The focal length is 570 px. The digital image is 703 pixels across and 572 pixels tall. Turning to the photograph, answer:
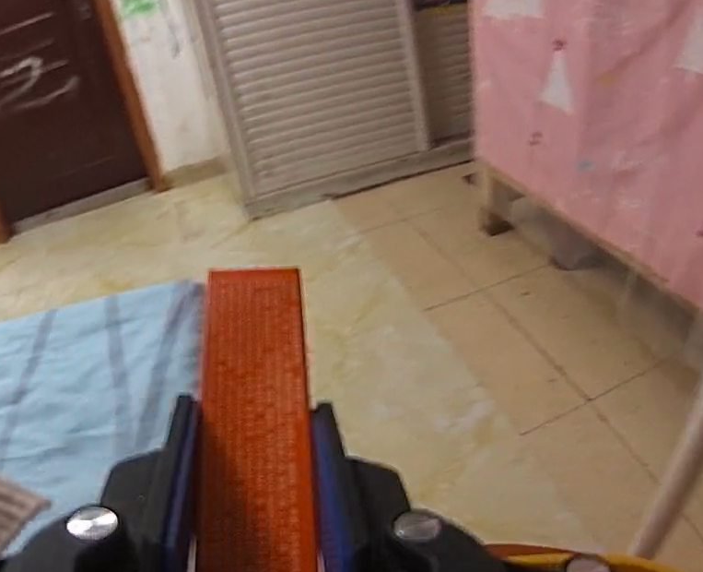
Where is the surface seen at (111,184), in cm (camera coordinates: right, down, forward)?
(-112.5, -49.1, 249.6)

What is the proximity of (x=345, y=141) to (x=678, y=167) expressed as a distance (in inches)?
52.87

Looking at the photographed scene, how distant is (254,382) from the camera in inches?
4.59

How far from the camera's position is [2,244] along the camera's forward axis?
234.1cm

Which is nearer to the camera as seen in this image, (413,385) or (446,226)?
(413,385)

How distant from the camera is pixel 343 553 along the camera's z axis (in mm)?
77

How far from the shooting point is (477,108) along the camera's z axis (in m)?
1.603

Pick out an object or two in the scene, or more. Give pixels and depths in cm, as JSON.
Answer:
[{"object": "long orange box", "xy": [257, 442], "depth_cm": 10.8}]

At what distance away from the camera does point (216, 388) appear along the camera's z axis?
0.114m

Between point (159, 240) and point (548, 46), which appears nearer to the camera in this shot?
point (548, 46)

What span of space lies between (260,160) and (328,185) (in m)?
0.289

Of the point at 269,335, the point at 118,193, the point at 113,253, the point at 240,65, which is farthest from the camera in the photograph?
the point at 118,193

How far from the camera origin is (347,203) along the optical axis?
2.145 metres

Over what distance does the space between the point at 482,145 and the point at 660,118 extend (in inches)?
25.96

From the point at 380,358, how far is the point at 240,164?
3.230ft

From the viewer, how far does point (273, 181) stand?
82.51 inches

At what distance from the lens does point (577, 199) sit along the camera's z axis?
132.5cm

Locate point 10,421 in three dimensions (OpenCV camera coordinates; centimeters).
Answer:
(-19.2, 7.9, 27.5)
